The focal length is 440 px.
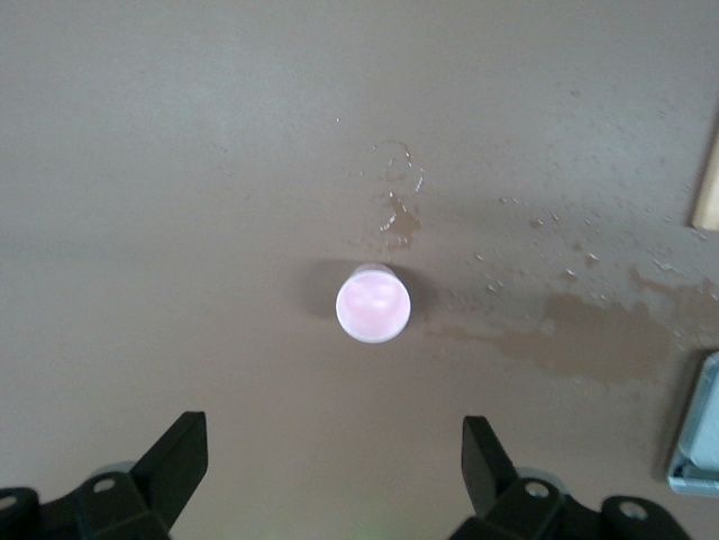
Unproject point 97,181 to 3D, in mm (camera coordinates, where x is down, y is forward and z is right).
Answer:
(-109, 506, -311)

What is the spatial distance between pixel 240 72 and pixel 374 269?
266mm

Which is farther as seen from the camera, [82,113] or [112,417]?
[112,417]

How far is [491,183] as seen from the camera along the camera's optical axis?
0.500m

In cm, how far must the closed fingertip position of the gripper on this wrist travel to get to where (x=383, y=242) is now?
37.2

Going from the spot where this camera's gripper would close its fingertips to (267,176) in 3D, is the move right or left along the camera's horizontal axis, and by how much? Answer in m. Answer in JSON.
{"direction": "left", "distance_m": 0.099}

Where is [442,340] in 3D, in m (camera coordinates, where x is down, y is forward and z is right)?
(0.083, 0.552, 0.100)

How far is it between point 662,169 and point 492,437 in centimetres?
49.9

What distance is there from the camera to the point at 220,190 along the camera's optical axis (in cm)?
50.7

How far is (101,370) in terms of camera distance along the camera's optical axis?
571 mm

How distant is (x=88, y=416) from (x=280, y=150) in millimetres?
448

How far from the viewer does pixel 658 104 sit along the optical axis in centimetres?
47.3

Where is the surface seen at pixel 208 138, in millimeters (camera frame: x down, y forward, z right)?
(-154, 491, -175)

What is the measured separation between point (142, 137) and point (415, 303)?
0.372 m

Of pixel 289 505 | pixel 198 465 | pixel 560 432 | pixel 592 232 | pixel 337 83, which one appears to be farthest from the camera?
pixel 289 505

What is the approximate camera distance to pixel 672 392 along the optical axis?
564 mm

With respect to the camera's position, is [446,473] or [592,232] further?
[446,473]

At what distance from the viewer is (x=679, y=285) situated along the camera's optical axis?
0.526 m

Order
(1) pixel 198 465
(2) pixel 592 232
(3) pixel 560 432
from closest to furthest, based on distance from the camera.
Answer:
(1) pixel 198 465 → (2) pixel 592 232 → (3) pixel 560 432

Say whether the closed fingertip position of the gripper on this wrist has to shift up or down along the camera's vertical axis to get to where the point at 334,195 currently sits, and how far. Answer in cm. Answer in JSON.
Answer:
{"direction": "up", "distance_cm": 15.5}

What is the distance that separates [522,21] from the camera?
455 mm

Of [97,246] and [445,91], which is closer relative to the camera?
[445,91]

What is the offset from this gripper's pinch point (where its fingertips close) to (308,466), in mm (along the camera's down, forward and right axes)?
(204, 440, -66)

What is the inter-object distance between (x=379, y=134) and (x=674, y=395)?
0.508 m

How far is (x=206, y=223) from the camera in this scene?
0.517 m

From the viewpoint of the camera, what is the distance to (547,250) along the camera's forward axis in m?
0.519

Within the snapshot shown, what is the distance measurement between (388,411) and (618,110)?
1.480 ft
